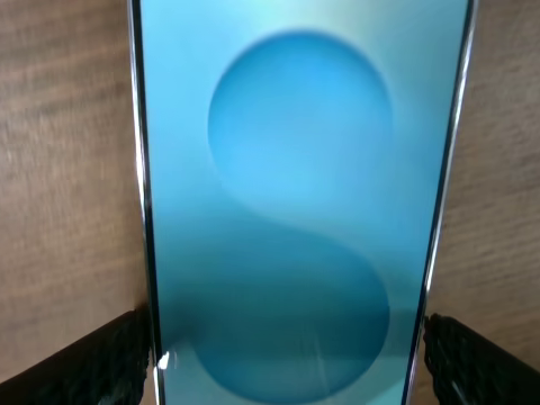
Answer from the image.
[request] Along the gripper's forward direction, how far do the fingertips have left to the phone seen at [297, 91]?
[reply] ~0.3 inches.
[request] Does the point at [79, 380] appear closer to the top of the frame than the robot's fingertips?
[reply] No.
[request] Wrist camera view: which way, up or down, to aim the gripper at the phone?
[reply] Up.
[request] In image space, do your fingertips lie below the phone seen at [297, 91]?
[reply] Yes.
